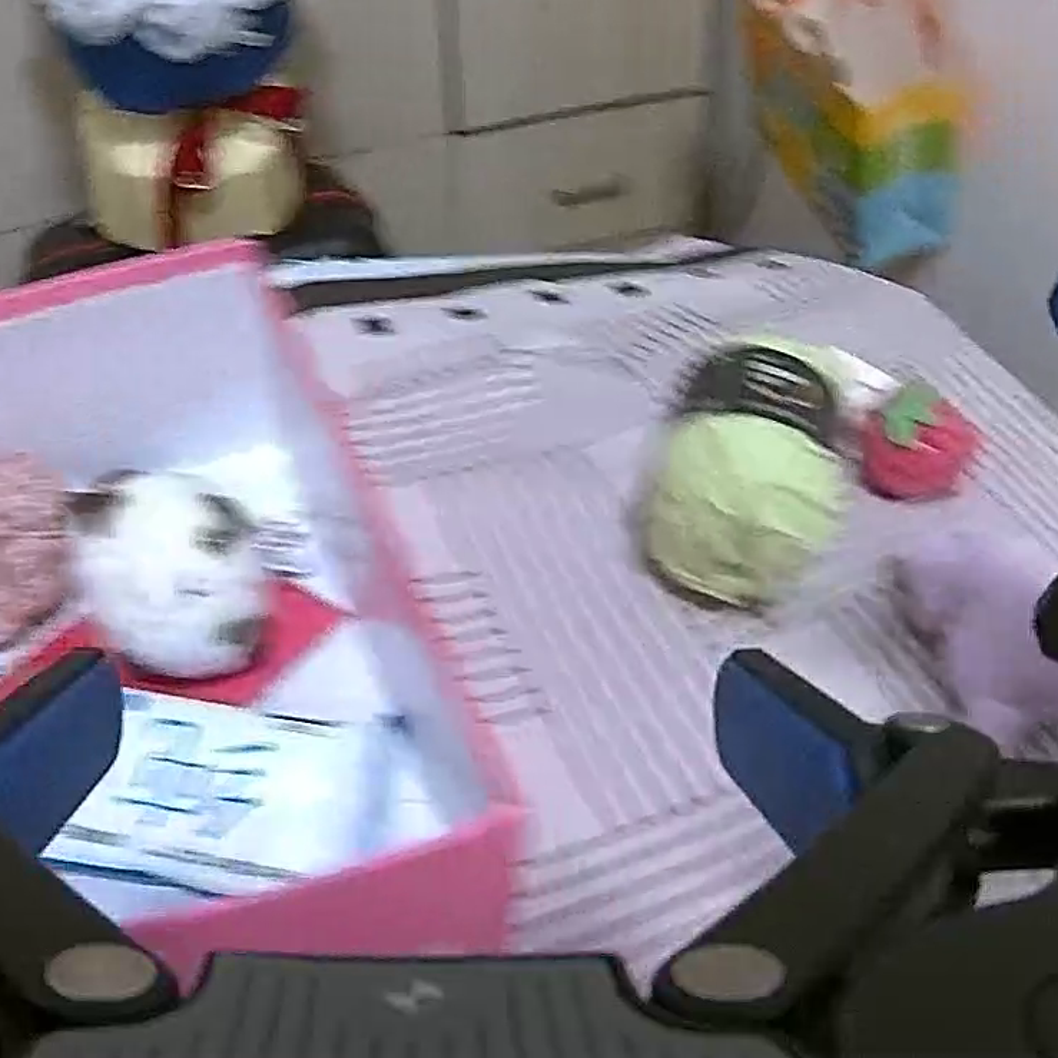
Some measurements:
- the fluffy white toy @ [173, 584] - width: 7.1 cm
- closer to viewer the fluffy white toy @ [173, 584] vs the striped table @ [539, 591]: the fluffy white toy
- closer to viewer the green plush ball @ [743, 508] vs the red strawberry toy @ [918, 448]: the green plush ball
